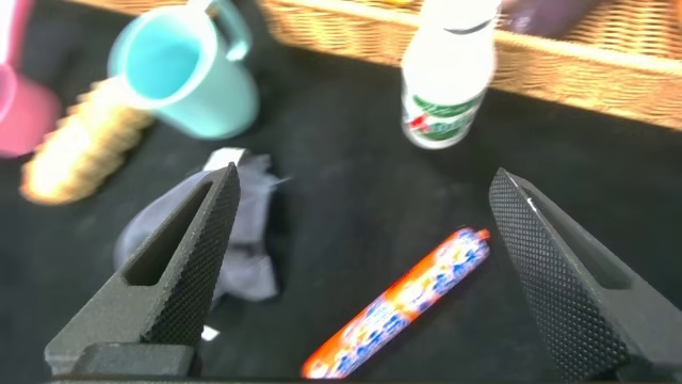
Input: What is the distance between the camera and the spot at 44,253 in inches? Tell me briefly.
Output: It's about 13.7 inches away.
Input: Order the spot at 207,188 and the spot at 68,124 by distance to the camera: which is closest? Tell me briefly.
Output: The spot at 207,188 is closer.
Input: Report the depth value at the spot at 263,168. In inches, please. Tell me briefly.
Output: Estimated at 11.8 inches.
Input: depth from camera for the spot at 147,249
In inches, please. Tell me briefly.
Output: The camera is 3.5 inches from the spot at 147,249.
